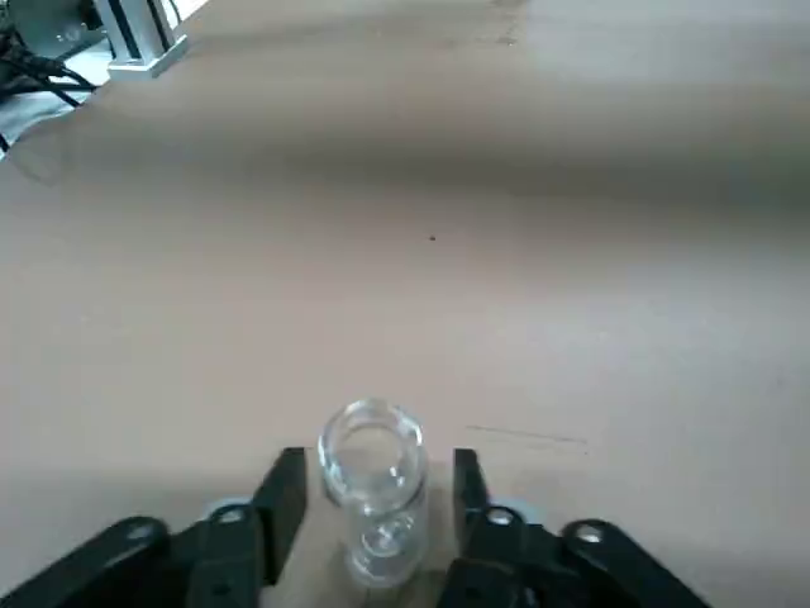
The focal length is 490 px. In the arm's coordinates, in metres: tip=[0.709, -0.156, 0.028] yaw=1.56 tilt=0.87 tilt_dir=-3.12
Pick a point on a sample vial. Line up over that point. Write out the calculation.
Sample vial: at (376, 489)
Going straight down, the gripper lands at: (381, 470)
Error right in the image ≈ 0.002 m
Error up in the image ≈ -0.017 m
Image right, in the arm's axes = (cos(yaw), sin(yaw)) = (cos(1.56), sin(1.56)) = (0.011, 1.000)
Image up, in the arm's axes = (-sin(yaw), cos(yaw)) = (-1.000, 0.011)
Move = error right · image right + error up · image up = 0.002 · (0.011, 1.000) + (-0.017) · (-1.000, 0.011) = (0.017, 0.002) m
Goal = tip + move = (0.709, -0.156) + (0.017, 0.002) = (0.726, -0.154) m
Distance to move = √(0.017² + 0.002²) = 0.017 m
Lined up already (within 0.02 m)? 0.017 < 0.02, so yes
